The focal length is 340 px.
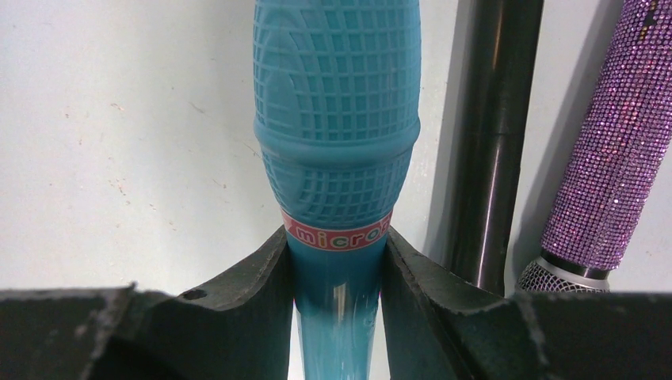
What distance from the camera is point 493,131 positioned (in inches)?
7.16

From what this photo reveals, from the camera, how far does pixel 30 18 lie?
0.679ft

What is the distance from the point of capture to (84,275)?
0.257 meters

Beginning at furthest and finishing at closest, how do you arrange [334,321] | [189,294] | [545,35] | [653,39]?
[545,35]
[653,39]
[334,321]
[189,294]

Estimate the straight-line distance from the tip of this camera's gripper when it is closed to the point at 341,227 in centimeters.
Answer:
5.0

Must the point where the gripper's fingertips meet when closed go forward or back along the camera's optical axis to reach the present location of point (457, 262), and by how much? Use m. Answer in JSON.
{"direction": "forward", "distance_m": 0.052}

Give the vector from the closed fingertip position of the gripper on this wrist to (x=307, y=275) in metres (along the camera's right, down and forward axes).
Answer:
(-0.010, 0.011, -0.034)

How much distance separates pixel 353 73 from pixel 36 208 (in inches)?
11.00

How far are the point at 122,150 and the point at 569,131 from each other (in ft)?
0.945

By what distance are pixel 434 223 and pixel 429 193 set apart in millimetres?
22

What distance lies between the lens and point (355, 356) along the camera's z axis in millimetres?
135

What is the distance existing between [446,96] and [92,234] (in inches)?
10.39

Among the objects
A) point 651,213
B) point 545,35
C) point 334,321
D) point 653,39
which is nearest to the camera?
point 334,321

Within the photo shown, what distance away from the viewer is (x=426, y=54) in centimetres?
19.9

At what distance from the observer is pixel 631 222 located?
0.602ft

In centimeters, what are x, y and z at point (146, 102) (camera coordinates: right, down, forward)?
(-12.4, -5.7, 21.7)

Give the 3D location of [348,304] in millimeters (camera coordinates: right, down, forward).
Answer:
(3, 40, 120)

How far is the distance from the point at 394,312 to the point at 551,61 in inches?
7.21

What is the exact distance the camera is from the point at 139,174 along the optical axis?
0.231 metres

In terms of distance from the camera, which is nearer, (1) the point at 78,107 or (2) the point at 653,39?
(2) the point at 653,39

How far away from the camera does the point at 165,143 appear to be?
22.4 centimetres

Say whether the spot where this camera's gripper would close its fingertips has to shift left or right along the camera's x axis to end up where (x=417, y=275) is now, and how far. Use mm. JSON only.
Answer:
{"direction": "right", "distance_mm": 21}

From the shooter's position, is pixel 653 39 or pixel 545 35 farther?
pixel 545 35

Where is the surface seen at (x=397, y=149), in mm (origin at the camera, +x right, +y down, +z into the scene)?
(15, -11, 90)

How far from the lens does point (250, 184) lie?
0.228 m
